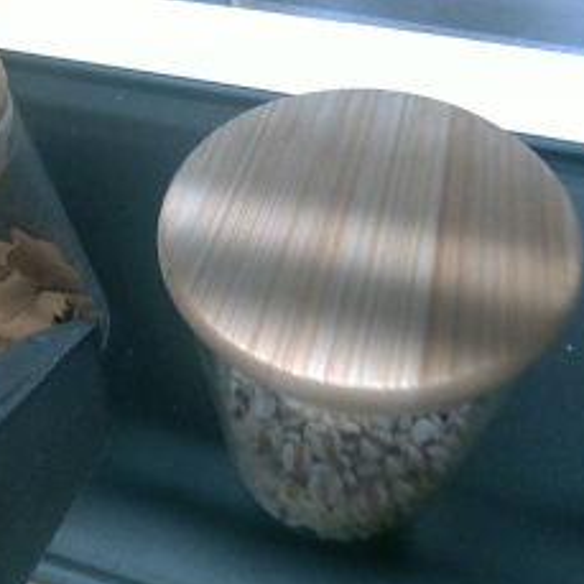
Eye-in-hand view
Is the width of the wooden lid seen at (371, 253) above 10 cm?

nope

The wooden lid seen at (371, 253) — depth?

8.2 cm

